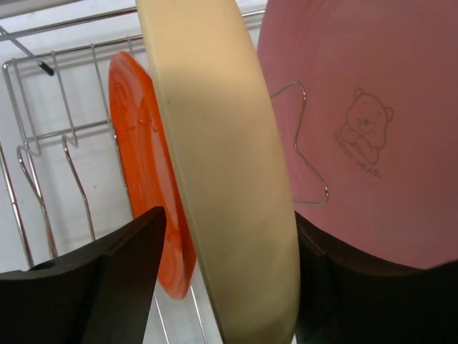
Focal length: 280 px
* **distance from camera to the tan plate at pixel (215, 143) (meters):** 0.077
